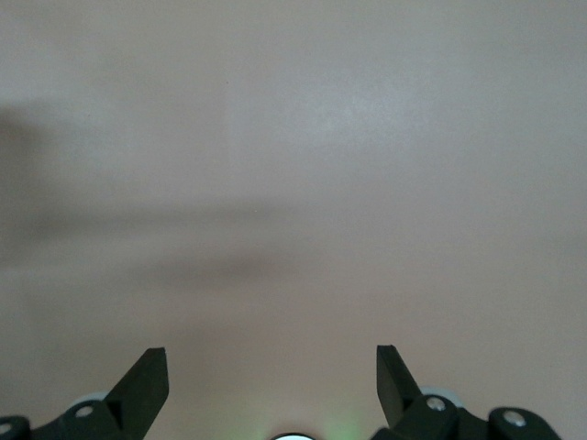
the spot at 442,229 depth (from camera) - 629 mm
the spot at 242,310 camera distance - 661 mm
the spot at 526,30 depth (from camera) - 561 mm
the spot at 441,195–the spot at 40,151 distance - 696 mm
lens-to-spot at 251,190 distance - 617 mm
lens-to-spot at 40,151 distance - 603 mm
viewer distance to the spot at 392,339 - 671 mm
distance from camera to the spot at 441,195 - 617 mm
